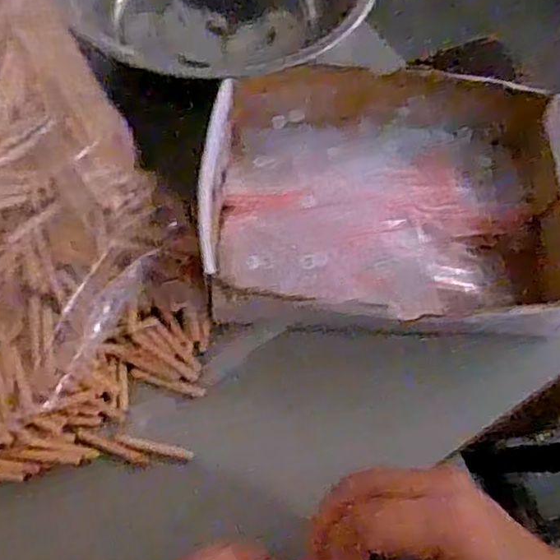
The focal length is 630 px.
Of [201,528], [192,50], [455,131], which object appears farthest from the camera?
[192,50]

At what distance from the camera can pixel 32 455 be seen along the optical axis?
363mm

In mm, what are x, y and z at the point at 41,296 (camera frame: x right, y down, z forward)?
(-149, 11, 389)

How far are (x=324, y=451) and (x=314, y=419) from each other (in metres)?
0.02

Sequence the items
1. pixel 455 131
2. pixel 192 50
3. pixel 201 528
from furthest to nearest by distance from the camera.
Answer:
pixel 192 50 > pixel 455 131 > pixel 201 528

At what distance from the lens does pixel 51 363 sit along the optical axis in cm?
38.4

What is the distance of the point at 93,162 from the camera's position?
394mm

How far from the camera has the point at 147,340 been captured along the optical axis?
1.329ft

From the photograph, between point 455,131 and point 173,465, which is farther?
point 455,131

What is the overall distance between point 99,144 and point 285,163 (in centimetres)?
13.5

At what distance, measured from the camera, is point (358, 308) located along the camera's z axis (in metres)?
0.41

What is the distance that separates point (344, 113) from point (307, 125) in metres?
0.03

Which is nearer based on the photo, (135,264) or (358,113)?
(135,264)

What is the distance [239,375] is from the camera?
16.08 inches

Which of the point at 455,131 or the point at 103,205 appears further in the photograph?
the point at 455,131

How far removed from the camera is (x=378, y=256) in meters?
0.43

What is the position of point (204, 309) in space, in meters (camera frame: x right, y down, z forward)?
(-0.051, 0.021, 0.418)

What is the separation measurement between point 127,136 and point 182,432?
0.20 metres

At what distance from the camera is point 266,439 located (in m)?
0.40

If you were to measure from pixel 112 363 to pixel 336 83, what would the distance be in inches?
10.35

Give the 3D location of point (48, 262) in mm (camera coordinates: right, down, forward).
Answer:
(-145, -10, 391)

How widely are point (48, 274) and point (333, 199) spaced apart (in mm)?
198

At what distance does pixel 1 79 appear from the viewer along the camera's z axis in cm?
37.5
